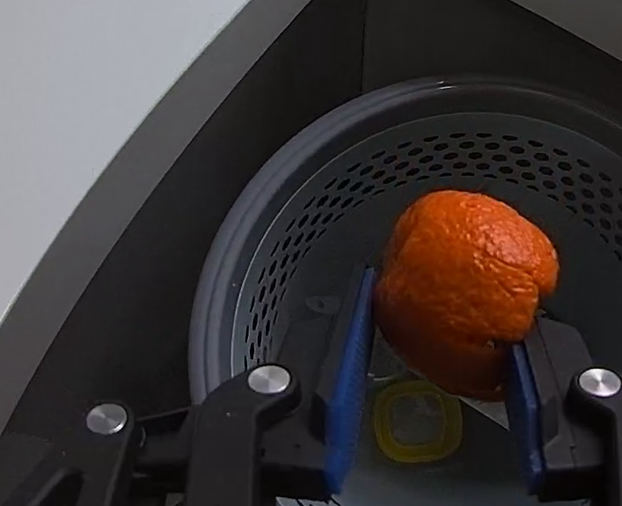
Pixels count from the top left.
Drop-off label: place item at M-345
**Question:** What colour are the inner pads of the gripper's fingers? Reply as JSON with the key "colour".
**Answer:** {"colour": "blue"}

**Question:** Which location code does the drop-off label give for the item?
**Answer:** M-345

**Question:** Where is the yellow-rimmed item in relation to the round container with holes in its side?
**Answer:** Inside the container, at the bottom

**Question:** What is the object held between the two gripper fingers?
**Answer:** It looks like a piece of citrus peel.

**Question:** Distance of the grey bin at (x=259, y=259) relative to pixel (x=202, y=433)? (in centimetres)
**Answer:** 17.7

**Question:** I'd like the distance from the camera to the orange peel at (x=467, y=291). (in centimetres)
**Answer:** 9.5

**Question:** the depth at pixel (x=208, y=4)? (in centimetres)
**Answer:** 17.8

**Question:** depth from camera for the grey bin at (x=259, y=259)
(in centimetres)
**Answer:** 24.9

